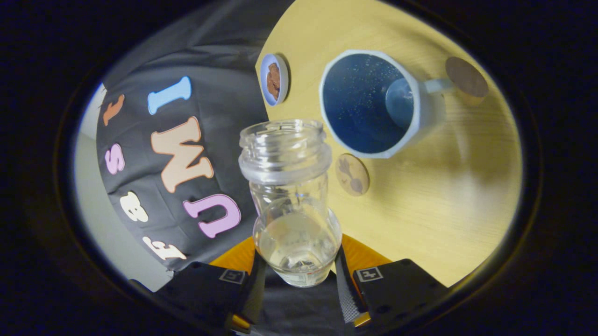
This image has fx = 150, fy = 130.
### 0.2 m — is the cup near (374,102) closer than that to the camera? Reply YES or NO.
YES

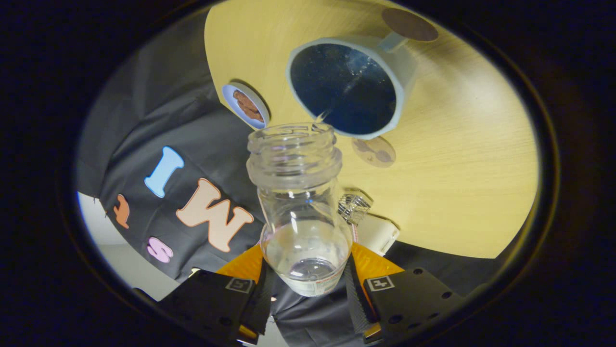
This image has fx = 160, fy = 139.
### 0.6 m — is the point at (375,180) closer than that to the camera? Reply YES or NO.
YES

